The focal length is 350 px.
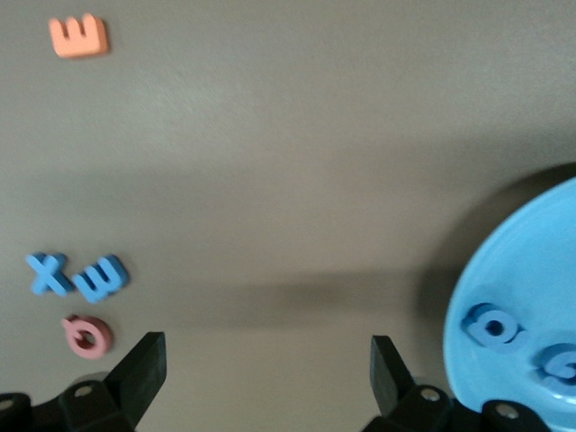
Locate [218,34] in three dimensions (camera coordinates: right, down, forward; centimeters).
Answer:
(-4.2, -10.8, 20.2)

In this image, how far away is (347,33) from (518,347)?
0.682 ft

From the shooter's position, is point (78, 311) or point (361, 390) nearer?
point (361, 390)

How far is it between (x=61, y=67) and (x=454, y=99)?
0.793ft

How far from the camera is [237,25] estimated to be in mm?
200

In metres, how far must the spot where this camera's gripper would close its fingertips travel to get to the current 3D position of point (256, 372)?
0.104

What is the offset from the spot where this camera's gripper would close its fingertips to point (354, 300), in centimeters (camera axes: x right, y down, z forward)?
(5.2, -1.0, 6.4)

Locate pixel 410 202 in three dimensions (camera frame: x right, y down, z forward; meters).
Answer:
(0.072, -0.011, 0.208)

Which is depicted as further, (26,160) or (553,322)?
(26,160)

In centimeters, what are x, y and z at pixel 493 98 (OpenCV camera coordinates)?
(11.0, -6.6, 18.8)

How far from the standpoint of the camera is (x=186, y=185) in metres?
0.228

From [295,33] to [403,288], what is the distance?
166mm

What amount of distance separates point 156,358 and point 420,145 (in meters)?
0.173

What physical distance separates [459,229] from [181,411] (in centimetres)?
24.8

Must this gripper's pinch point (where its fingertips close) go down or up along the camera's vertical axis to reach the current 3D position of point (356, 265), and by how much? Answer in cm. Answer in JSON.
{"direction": "up", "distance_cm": 3.3}

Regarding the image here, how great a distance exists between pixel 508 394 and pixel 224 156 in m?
0.236

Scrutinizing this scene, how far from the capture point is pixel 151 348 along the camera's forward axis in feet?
0.442

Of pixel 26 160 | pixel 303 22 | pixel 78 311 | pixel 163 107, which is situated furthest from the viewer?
pixel 78 311

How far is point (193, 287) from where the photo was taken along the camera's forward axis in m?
0.245

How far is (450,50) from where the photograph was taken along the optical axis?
186 mm

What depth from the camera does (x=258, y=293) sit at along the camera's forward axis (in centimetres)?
23.9

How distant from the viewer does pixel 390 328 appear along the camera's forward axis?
230 millimetres

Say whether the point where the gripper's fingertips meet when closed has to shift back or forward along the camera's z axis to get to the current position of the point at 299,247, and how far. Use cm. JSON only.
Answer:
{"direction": "forward", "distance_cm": 6.1}

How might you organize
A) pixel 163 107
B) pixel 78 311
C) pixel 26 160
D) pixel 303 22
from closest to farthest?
pixel 303 22 < pixel 163 107 < pixel 26 160 < pixel 78 311

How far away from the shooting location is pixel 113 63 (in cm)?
21.6

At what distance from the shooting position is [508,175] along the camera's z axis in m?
0.196

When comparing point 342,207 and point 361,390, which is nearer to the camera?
point 342,207
